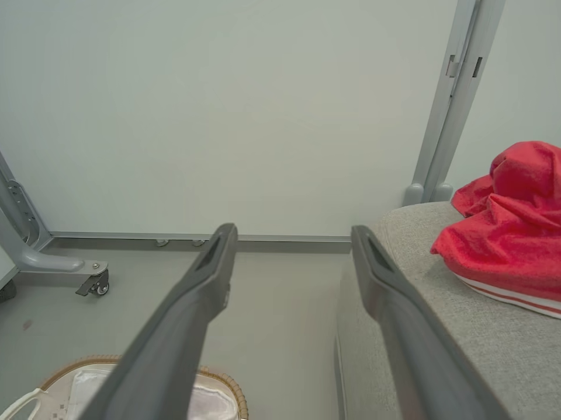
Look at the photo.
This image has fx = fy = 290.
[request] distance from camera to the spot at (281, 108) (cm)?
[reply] 58 centimetres
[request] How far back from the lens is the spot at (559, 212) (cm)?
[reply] 22 centimetres
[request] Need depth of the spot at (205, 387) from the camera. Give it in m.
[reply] 0.41 metres
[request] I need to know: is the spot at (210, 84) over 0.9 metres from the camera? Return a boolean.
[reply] False
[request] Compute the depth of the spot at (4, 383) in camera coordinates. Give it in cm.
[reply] 52 centimetres
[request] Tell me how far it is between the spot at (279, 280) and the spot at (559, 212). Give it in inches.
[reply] 23 inches
